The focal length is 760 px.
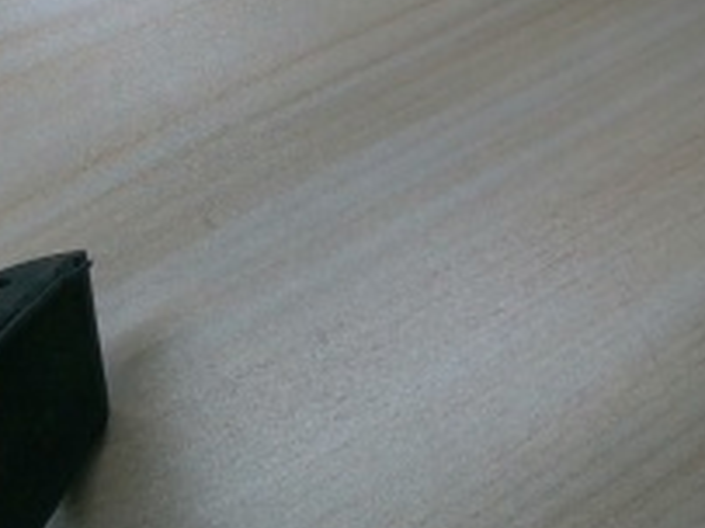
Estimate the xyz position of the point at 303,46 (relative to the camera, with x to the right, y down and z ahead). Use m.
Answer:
(-0.008, -0.036, 0.123)

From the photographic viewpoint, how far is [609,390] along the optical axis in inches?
3.81

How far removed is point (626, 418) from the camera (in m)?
0.095

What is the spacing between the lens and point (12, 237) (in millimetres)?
112

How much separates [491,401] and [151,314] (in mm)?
47

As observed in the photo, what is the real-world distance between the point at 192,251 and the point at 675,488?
71 millimetres

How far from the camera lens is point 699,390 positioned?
9.6 cm

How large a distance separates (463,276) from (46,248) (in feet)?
0.195

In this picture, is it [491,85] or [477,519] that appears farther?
[491,85]

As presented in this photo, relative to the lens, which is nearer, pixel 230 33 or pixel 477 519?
pixel 477 519

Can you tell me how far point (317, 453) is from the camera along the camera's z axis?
0.096 m

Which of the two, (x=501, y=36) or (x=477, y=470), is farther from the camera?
(x=501, y=36)

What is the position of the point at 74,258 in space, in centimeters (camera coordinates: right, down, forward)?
(-3.0, -0.1, 8.4)

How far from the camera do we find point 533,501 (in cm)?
9.2

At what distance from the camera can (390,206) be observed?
11.0 centimetres

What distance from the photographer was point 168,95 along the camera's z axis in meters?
0.120

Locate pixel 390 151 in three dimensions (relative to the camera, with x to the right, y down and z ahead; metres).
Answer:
(0.006, -0.017, 0.114)

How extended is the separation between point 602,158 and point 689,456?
0.044 m

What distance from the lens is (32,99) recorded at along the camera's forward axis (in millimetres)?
122

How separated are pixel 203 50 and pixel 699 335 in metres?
0.088

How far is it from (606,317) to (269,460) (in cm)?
4.8
